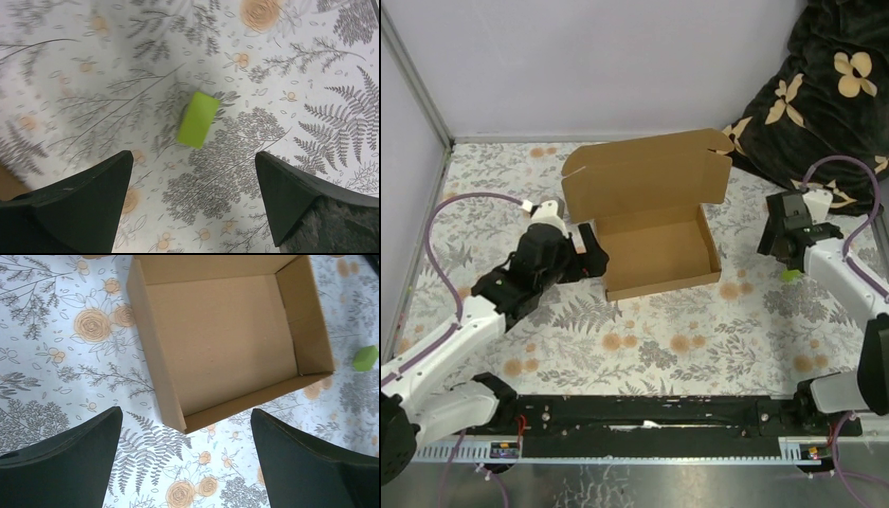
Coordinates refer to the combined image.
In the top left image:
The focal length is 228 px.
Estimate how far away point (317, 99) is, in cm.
24.8
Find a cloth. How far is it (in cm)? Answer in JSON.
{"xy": [311, 105], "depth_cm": 24.9}
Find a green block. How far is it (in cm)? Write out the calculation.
Position in the image: (197, 119)
Edge pixels: (187, 145), (207, 95)
Apparent span = √((207 - 187)² + (145 - 95)²) = 54 px
True span ≈ 5.0 cm
Depth = focal length · true span / apparent span = 228 · 5.0 / 54 = 21.1 cm
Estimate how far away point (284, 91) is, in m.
0.24
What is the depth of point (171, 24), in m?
0.22
